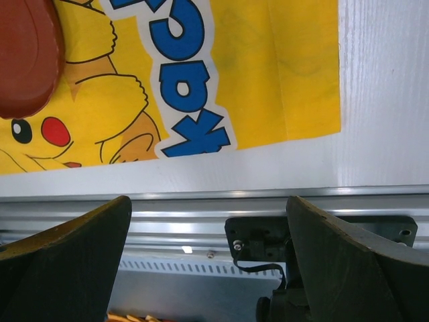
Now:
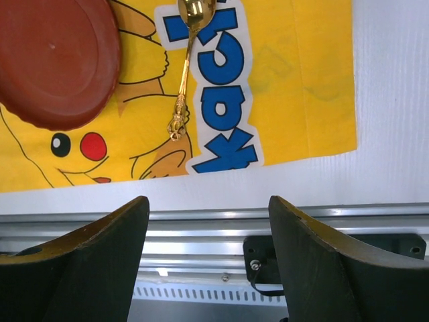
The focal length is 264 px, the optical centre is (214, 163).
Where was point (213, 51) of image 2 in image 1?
[167, 19]
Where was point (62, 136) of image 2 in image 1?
[21, 122]
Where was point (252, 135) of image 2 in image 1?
[222, 117]
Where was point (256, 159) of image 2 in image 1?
[228, 143]
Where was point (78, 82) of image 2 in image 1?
[22, 62]
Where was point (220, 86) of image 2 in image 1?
[179, 62]
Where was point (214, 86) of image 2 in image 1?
[173, 62]
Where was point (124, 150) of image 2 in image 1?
[87, 135]
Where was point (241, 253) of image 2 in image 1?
[224, 233]
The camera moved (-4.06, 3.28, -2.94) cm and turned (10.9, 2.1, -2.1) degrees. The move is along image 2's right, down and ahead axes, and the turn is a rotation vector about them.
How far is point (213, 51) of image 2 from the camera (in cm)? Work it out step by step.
In image 1: (167, 19)
Lens distortion: small
Without the rotation = (167, 19) rotated by (-10.9, -2.1, 2.1) degrees = (165, 76)
Disparity in x = 165 - 213 = -48 px
Pixels from centre = 165 - 214 = -49 px
Depth = (focal length * move right - pixels from centre * move ahead) / disparity = (264 * (-4.06) - (-49) * (-2.94)) / (-48) = (-1071.84 - 144.06) / (-48) = -1215.9 / (-48) = 25.3 cm
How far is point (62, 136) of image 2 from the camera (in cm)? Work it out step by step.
In image 1: (21, 122)
Lens distortion: small
Without the rotation = (21, 122) rotated by (-10.9, -2.1, 2.1) degrees = (9, 165)
Disparity in x = 9 - 62 = -53 px
Pixels from centre = 9 - 214 = -205 px
Depth = (focal length * move right - pixels from centre * move ahead) / disparity = (264 * (-4.06) - (-205) * (-2.94)) / (-53) = (-1071.84 - 602.7) / (-53) = -1674.54 / (-53) = 31.6 cm
